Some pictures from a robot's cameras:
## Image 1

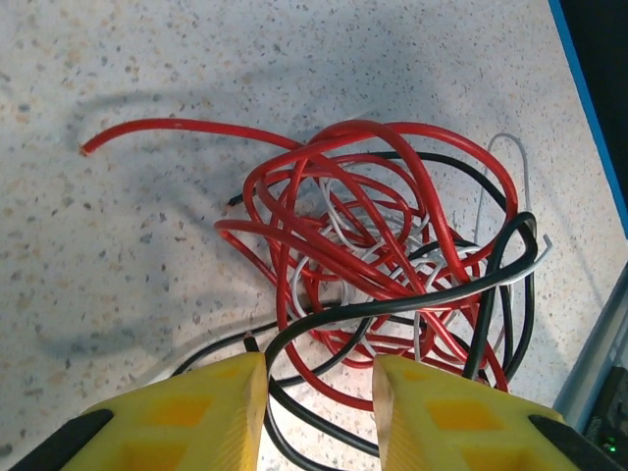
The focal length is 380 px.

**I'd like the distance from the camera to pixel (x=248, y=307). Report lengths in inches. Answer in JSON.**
{"estimate_in": 6.0}

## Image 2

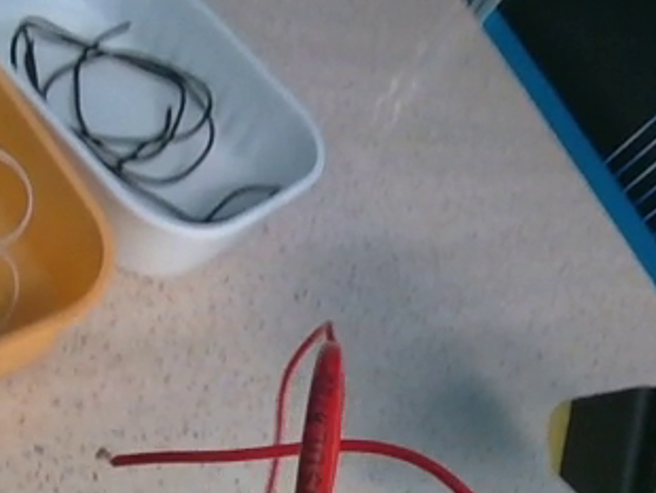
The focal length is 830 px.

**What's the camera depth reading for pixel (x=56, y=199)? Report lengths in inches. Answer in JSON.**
{"estimate_in": 15.8}

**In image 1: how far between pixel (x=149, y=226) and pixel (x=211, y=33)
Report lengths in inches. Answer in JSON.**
{"estimate_in": 3.5}

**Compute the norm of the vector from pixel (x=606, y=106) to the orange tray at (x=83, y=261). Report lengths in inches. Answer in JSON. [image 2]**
{"estimate_in": 25.1}

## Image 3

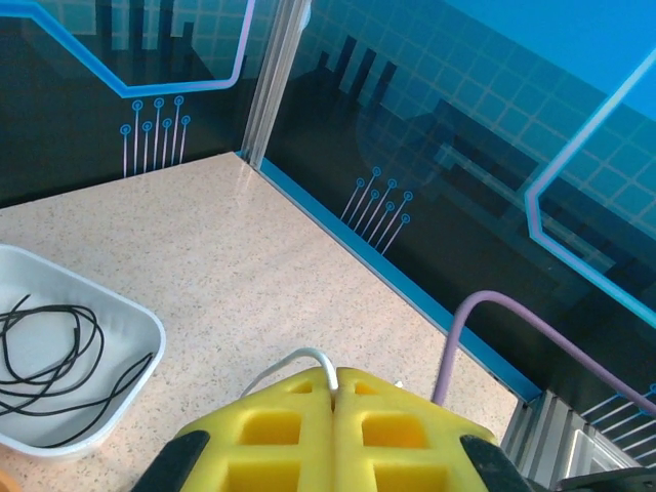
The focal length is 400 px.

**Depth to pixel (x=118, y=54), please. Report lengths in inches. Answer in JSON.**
{"estimate_in": 21.0}

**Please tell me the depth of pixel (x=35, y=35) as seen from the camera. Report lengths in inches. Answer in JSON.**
{"estimate_in": 17.8}

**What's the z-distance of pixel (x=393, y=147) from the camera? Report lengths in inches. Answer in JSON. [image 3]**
{"estimate_in": 26.9}

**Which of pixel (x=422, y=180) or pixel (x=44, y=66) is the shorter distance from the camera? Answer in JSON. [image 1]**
{"estimate": "pixel (x=422, y=180)"}

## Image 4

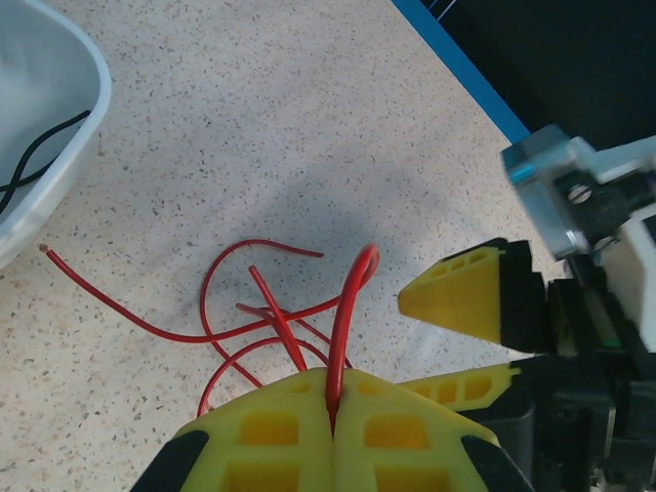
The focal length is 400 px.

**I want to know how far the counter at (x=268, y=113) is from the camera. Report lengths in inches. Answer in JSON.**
{"estimate_in": 13.4}

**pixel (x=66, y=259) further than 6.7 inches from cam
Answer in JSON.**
{"estimate": true}

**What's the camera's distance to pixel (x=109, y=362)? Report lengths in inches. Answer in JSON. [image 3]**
{"estimate_in": 17.5}

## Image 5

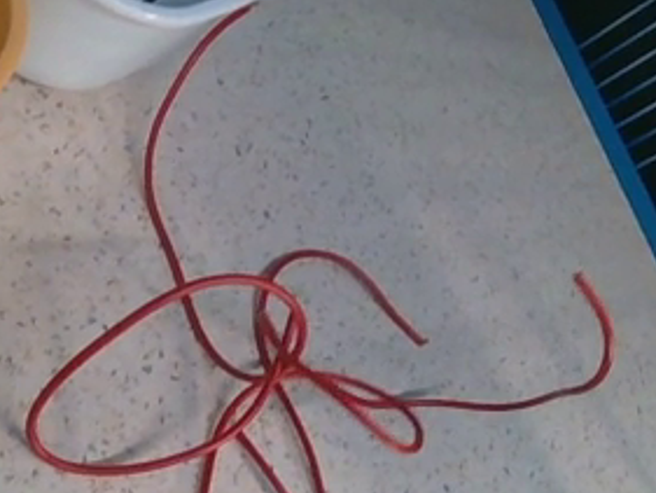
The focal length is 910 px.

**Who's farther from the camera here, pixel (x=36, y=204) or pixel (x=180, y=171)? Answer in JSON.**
{"estimate": "pixel (x=180, y=171)"}

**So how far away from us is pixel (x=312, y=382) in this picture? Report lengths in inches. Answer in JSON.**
{"estimate_in": 14.7}

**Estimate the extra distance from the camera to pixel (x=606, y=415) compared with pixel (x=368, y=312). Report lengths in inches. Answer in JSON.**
{"estimate_in": 4.6}

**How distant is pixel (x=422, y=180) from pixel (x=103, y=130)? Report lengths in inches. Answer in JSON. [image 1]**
{"estimate_in": 4.3}

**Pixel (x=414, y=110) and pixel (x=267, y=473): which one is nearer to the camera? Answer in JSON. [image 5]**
{"estimate": "pixel (x=267, y=473)"}

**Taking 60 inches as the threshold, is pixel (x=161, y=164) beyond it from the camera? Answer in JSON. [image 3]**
{"estimate": false}

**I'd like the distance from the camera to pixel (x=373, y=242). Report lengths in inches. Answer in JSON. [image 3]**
{"estimate_in": 30.9}

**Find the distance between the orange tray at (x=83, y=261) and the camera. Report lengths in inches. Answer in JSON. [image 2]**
{"estimate_in": 15.5}

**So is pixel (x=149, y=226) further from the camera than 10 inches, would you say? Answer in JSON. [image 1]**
{"estimate": false}

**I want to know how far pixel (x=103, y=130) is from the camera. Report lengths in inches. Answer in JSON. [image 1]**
{"estimate_in": 5.2}

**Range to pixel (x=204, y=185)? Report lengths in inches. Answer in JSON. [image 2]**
{"estimate_in": 20.9}

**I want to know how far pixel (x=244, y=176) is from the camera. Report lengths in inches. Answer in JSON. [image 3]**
{"estimate_in": 30.9}

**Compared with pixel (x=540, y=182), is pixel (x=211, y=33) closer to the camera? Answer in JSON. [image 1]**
{"estimate": true}

